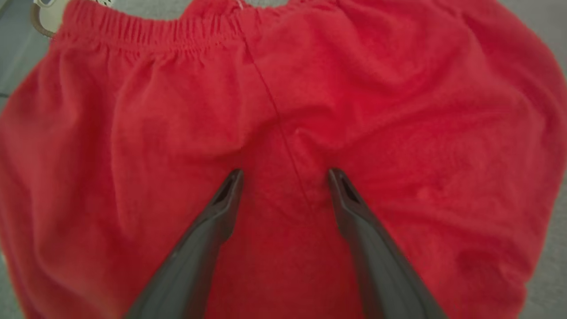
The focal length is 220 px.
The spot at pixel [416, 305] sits 5 centimeters from the camera.
